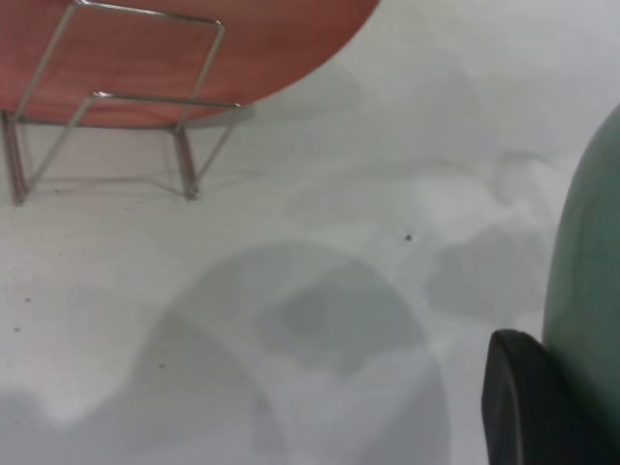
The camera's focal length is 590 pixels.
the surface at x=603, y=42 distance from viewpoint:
23.4 inches
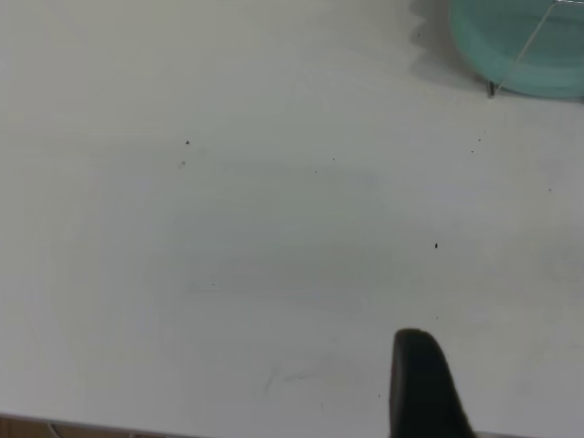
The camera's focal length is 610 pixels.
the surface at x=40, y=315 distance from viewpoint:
17.2 inches
